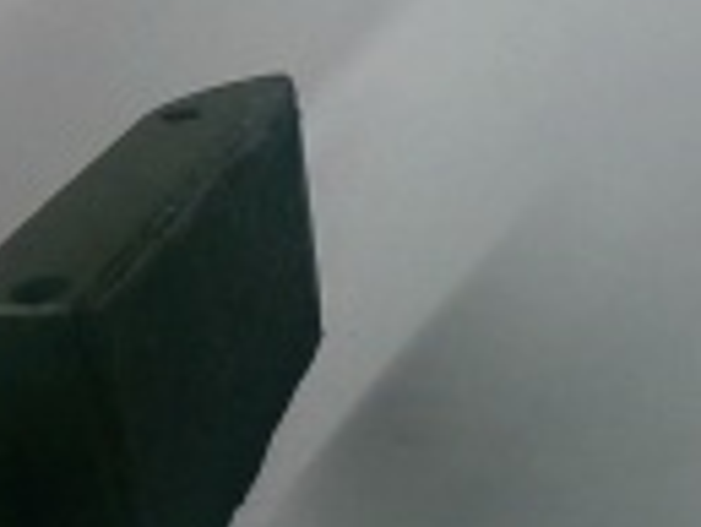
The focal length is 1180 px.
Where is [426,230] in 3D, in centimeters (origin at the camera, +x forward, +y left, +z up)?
(12.5, -0.8, 0.3)

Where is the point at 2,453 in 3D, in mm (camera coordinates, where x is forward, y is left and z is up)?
(79, 20, -11)

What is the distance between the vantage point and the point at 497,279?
0.394 ft

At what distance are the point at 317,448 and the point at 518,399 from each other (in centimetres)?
2.0

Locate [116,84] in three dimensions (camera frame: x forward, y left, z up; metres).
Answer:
(0.142, 0.025, 0.020)

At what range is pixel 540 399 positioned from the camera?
0.114 m

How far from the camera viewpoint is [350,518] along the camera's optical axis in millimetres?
114

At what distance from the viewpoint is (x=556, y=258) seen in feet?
0.392

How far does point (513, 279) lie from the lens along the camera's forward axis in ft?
0.393

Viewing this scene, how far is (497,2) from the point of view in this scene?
135 millimetres

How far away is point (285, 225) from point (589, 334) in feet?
0.109

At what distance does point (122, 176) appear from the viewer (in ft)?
0.299

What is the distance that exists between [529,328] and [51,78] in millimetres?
63

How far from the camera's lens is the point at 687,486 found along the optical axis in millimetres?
106

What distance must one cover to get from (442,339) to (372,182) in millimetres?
20

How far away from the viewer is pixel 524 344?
11.6cm
